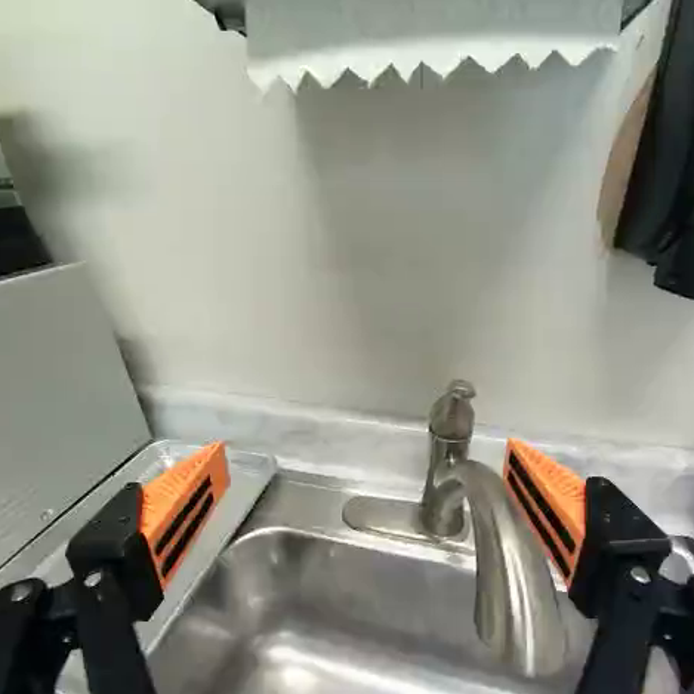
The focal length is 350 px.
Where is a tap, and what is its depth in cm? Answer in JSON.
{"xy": [518, 622], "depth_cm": 19.6}
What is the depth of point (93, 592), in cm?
10.0
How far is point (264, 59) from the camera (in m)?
0.201
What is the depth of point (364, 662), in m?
0.487
